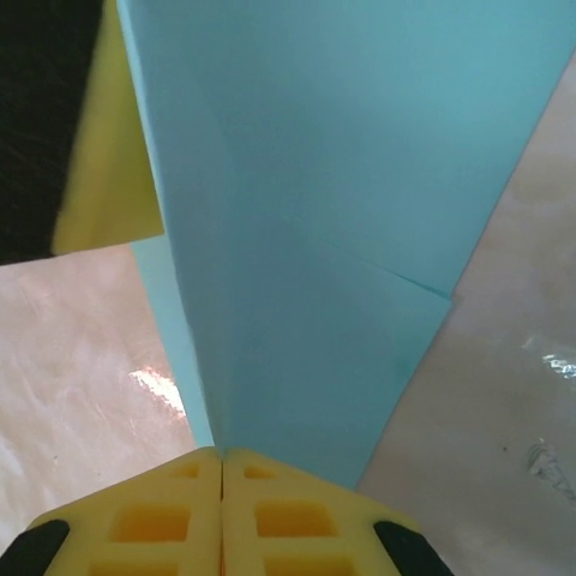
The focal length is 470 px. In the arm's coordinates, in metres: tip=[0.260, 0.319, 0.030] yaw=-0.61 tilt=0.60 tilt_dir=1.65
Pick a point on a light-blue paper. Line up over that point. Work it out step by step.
Light-blue paper: pixel (337, 141)
Going straight down, the gripper lands at: (255, 445)
Gap right in the image ≈ 0.020 m
Gap up in the image ≈ 0.068 m
Image right, in the arm's axes = (cos(yaw), sin(yaw)) = (cos(-0.61), sin(-0.61)) = (0.820, -0.573)
Image up, in the arm's axes = (-sin(yaw), cos(yaw)) = (0.573, 0.820)
Move = gap right × image right + gap up × image up = 0.020 × (0.820, -0.573) + 0.068 × (0.573, 0.820) = (0.055, 0.044) m
Goal = tip + move = (0.260, 0.319) + (0.055, 0.044) = (0.315, 0.363) m
Length of the move = √(0.055² + 0.044²) = 0.070 m
Lined up before moving (within 0.02 m)? 0.070 ≥ 0.02, so no
